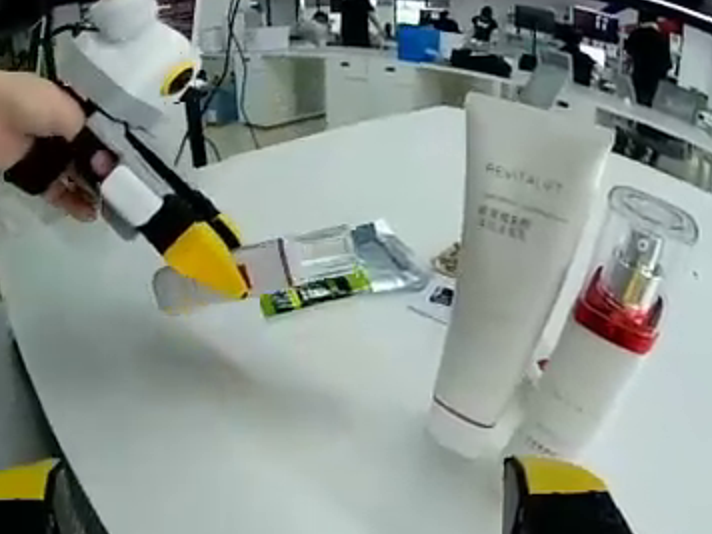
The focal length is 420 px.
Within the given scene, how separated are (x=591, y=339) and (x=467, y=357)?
0.07m

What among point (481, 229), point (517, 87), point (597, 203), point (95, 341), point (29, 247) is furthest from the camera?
point (517, 87)

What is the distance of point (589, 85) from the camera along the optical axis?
3166 mm

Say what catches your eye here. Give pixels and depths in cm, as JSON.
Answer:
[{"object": "tall white tube", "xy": [517, 269], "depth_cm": 16.9}, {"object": "pump bottle", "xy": [619, 323], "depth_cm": 13.6}]

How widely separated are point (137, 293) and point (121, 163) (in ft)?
0.63

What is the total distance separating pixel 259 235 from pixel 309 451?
0.28 metres

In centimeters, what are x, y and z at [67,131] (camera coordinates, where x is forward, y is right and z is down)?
(18.8, -15.8, -8.0)

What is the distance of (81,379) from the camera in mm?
254

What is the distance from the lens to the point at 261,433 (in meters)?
0.24

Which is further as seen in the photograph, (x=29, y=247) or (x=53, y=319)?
(x=29, y=247)

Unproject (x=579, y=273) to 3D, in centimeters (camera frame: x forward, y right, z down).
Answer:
(41.2, 24.2, 0.5)

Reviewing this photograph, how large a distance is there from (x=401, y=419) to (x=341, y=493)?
0.06 metres

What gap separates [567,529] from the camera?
0.224ft

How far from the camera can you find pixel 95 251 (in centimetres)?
41.1

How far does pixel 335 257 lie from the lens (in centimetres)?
24.9

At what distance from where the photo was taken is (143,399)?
248 millimetres

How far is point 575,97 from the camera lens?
2053 mm

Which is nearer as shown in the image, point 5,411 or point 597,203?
point 5,411
